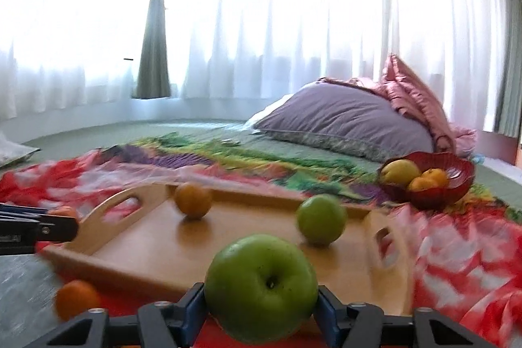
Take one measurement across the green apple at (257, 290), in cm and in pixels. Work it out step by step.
Real span ≈ 4.5 cm
Edges: (216, 321), (305, 257)
Span in the image = sqrt((305 - 216)^2 + (321 - 257)^2) = 110 px
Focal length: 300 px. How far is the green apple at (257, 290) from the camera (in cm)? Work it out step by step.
Distance from the camera = focal length * real span / span in the image = 300 * 4.5 / 110 = 12.3 cm
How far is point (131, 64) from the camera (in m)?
1.590
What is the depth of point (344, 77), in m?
1.516
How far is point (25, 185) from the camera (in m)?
0.451
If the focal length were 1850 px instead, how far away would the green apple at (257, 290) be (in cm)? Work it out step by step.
Distance from the camera = focal length * real span / span in the image = 1850 * 4.5 / 110 = 75.7 cm
